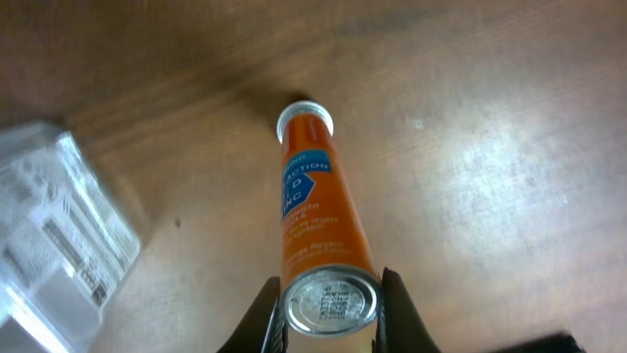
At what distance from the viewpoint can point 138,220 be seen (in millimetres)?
234

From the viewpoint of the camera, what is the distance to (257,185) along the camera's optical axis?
22.5 cm

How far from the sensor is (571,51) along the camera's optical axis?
0.633 feet

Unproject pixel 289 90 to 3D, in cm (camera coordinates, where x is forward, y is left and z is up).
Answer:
(19.7, 1.5, 5.3)

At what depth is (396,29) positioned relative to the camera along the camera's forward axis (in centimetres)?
18.4

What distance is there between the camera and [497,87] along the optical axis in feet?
0.659

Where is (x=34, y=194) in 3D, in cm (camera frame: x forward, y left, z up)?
(16.2, 14.3, -0.9)

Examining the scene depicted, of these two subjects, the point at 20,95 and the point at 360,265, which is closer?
the point at 360,265

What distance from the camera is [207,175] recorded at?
0.722 ft

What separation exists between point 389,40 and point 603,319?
1.079ft

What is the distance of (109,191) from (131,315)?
0.405 ft

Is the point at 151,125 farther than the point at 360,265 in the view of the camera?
Yes

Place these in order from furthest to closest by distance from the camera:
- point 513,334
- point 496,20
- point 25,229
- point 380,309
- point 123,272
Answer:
point 513,334, point 123,272, point 496,20, point 25,229, point 380,309

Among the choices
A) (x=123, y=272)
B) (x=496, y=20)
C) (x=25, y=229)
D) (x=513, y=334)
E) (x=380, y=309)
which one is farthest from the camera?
(x=513, y=334)

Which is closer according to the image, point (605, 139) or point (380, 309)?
point (380, 309)

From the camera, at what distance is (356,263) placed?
0.257 feet

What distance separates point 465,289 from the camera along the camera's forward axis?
0.275 meters

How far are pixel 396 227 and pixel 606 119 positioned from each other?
6.17 inches

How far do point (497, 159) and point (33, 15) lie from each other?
29.7 centimetres

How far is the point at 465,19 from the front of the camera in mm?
183

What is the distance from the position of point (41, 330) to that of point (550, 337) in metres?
0.396

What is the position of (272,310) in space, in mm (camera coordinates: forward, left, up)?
(70, 9, -29)

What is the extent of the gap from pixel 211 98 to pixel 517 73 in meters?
0.191
